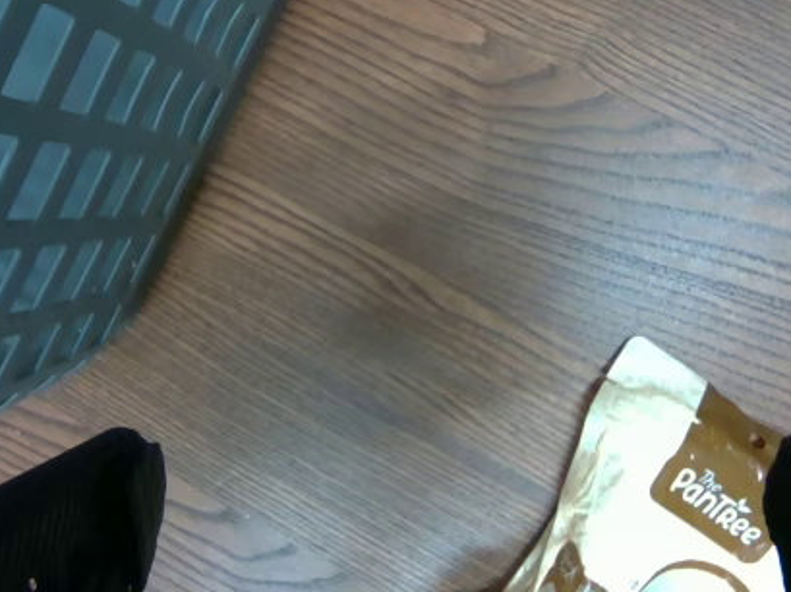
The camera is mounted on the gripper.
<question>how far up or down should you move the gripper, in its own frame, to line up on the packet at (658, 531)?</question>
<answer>Down: 0.179 meters</answer>
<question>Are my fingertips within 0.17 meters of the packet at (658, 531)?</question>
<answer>No</answer>
